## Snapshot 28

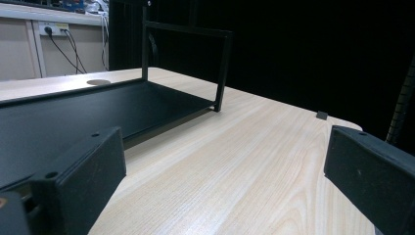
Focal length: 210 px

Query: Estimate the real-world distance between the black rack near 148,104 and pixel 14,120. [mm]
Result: 170
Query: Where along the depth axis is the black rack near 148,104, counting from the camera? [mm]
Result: 356
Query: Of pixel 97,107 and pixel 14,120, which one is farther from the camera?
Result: pixel 97,107
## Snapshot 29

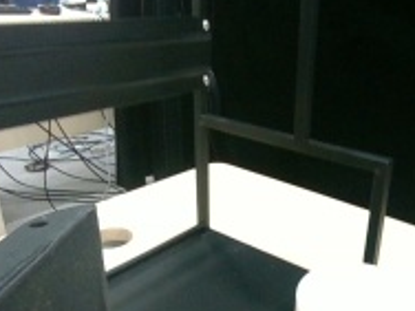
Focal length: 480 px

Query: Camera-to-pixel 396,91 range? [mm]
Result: 1085
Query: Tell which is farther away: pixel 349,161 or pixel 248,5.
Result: pixel 248,5
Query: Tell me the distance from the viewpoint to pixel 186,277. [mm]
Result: 432
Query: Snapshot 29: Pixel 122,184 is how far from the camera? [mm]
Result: 1654
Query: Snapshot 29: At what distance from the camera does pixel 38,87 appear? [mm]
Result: 344
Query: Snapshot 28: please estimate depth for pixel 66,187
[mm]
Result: 58
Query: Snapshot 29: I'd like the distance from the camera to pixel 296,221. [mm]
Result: 540
